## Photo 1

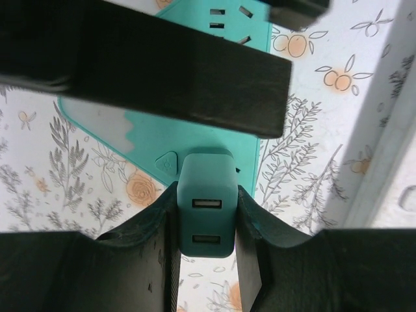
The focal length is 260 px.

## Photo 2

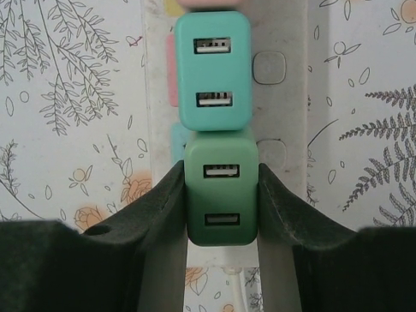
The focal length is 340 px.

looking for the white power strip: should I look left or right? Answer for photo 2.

Right.

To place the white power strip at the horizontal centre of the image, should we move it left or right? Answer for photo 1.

Left.

